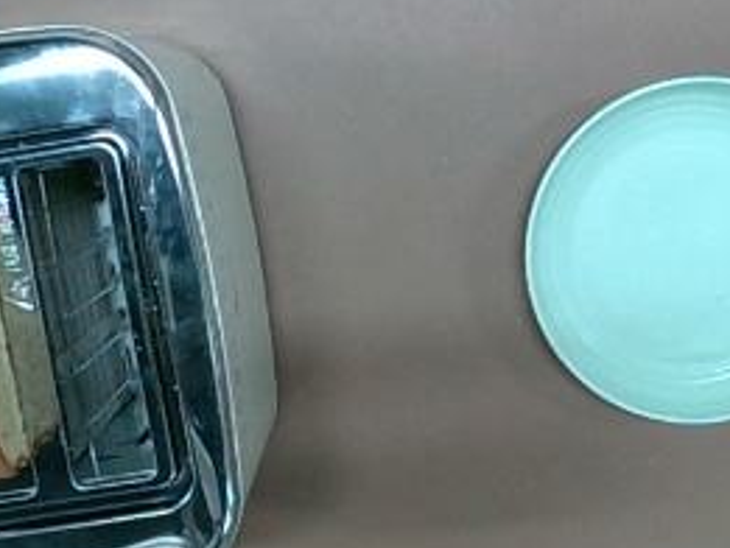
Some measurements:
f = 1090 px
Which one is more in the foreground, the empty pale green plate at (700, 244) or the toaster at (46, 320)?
the toaster

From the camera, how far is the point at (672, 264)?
62.5 cm

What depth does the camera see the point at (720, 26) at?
60.6 cm

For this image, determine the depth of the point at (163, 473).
46.9 cm

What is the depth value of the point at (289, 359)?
64.5 cm

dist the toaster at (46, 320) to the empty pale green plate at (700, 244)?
36.7 cm

